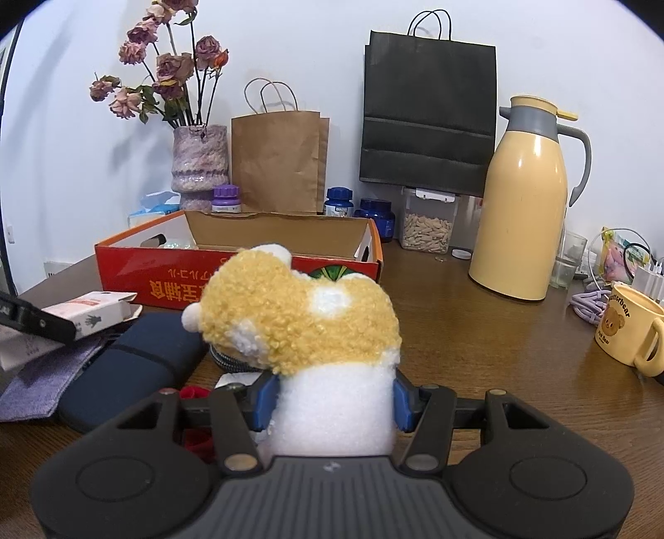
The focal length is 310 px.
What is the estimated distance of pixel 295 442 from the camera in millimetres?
101

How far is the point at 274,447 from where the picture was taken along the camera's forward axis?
104 millimetres

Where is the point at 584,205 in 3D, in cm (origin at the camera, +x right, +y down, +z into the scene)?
(66.0, -24.7, 58.0)

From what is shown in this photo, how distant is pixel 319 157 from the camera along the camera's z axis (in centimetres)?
59.3

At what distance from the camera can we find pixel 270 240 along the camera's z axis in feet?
1.624

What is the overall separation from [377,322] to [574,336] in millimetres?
348

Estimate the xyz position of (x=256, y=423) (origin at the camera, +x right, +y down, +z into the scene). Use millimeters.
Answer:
(-24, 39, 90)

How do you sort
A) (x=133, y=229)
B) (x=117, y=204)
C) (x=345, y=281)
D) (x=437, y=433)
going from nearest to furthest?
(x=437, y=433)
(x=345, y=281)
(x=133, y=229)
(x=117, y=204)

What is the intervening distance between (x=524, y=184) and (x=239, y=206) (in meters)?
0.531

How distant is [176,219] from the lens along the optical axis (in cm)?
45.7

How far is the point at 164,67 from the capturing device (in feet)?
1.255

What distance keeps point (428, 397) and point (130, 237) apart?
40.9 cm

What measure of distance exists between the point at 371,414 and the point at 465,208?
25.85 inches

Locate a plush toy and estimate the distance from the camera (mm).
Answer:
(299,315), 126 mm

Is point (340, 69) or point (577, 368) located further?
point (340, 69)

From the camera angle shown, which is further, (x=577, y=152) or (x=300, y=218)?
(x=577, y=152)

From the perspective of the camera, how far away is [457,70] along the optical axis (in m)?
0.424

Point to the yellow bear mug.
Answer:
[627, 328]

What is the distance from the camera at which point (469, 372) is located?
0.245 m
